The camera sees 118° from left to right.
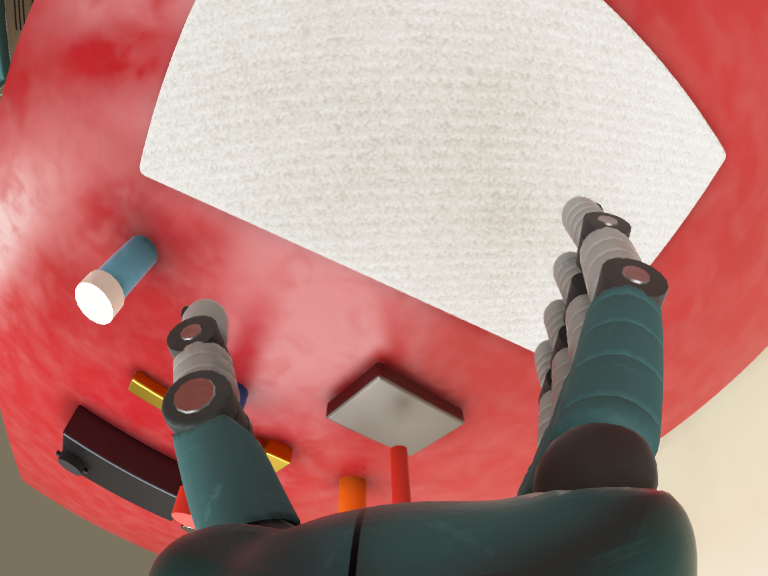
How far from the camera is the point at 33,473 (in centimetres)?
49.7

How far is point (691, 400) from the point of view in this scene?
35.5 cm

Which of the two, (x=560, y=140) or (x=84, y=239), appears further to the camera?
(x=84, y=239)

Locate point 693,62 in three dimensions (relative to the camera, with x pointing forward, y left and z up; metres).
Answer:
(0.154, -0.206, 0.150)

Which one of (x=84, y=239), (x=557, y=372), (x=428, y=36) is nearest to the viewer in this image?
(x=557, y=372)

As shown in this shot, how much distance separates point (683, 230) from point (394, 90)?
242 millimetres

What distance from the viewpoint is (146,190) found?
0.659 ft

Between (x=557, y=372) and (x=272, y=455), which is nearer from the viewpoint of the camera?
(x=557, y=372)

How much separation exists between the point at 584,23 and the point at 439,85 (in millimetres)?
91

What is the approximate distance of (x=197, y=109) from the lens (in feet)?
0.547

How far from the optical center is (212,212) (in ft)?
0.697

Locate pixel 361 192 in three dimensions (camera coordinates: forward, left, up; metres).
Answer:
(0.198, 0.012, 0.052)

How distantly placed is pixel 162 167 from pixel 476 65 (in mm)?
181

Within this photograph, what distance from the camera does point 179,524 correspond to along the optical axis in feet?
1.721

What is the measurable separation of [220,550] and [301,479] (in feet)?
1.339

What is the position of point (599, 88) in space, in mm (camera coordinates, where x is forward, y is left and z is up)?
(163, -120, 111)

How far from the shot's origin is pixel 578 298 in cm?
10.9

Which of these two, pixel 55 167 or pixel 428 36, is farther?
pixel 55 167

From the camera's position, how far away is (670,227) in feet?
0.688

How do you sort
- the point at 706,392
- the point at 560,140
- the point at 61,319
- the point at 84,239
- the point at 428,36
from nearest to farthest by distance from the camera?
1. the point at 428,36
2. the point at 560,140
3. the point at 84,239
4. the point at 61,319
5. the point at 706,392

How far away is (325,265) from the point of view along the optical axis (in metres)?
0.236

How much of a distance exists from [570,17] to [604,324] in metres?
0.178

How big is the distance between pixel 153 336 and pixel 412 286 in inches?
8.50
